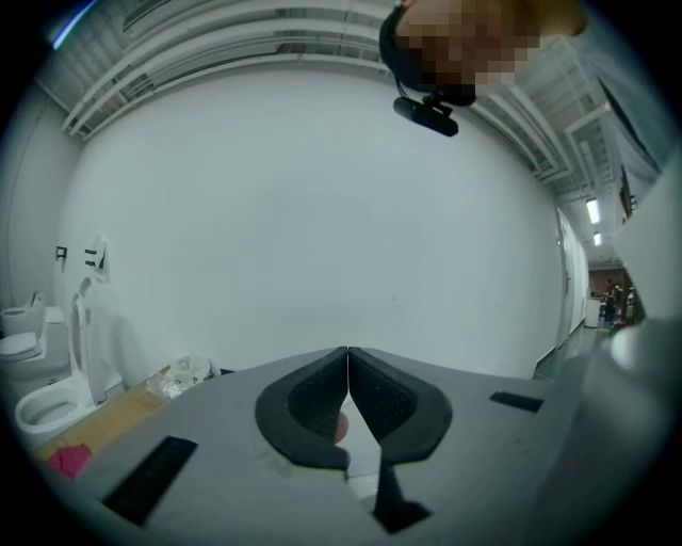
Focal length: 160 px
Question: Compute the depth of the point at column 486, row 229 in camera coordinates.
Answer: Around 740 mm.

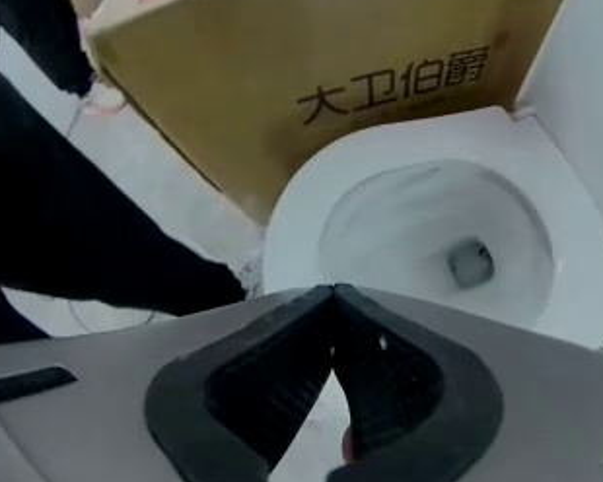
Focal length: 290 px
Question: Compute the depth of the point at column 84, row 150 in camera coordinates.
Answer: Around 1145 mm.

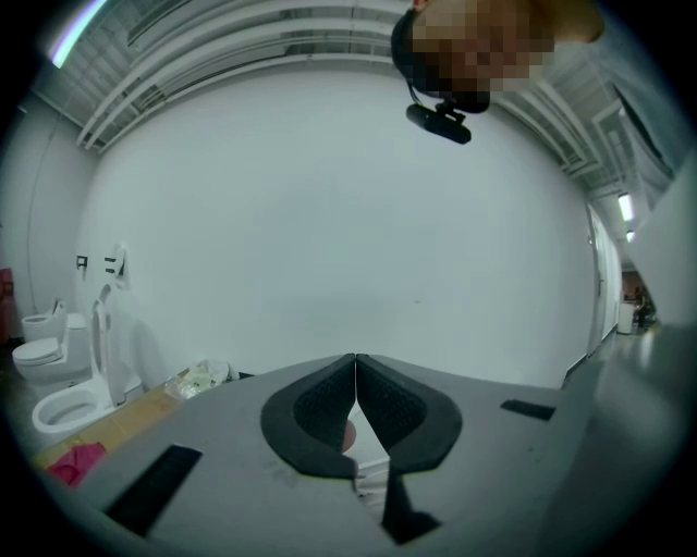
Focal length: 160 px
Question: Compute the depth of the point at column 490, row 200 in camera coordinates.
Answer: Around 635 mm.

